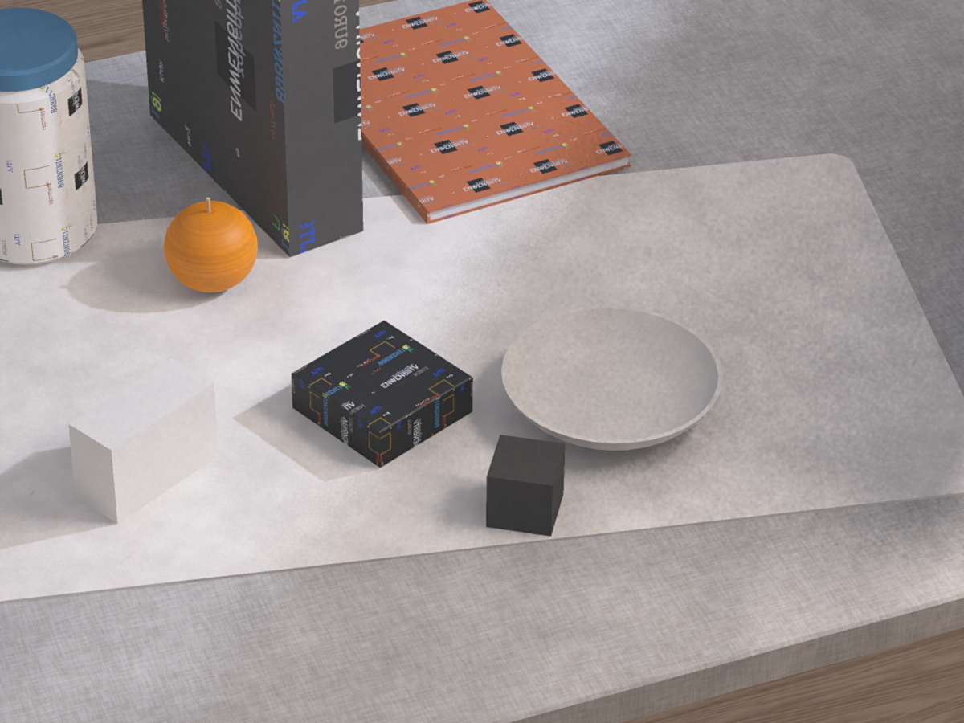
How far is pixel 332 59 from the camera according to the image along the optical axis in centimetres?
199.1

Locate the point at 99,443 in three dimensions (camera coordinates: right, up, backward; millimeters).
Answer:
(-221, -47, -1827)

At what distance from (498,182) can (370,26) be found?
21.4 centimetres

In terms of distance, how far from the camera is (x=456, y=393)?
1918mm

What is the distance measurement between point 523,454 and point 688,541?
0.109 meters

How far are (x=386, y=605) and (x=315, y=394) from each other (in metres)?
0.168

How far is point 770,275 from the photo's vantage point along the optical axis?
2.052 metres

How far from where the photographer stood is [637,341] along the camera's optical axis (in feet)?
6.477

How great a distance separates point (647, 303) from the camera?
6.655ft

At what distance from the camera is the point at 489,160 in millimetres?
2137

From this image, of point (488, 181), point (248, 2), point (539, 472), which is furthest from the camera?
point (488, 181)

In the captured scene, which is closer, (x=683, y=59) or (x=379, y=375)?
(x=379, y=375)

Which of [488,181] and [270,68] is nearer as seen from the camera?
[270,68]

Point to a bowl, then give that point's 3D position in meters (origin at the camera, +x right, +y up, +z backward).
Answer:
(612,377), at (0.081, -0.010, -1.962)

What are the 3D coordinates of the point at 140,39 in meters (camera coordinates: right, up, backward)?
(-0.391, 0.369, -3.629)

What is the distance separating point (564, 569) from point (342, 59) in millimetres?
377

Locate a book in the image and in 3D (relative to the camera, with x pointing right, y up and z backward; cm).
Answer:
[472,113], at (-0.6, 17.1, -218.1)

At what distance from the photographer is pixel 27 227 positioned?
2.030 m

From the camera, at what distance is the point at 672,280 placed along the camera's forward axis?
6.718 feet
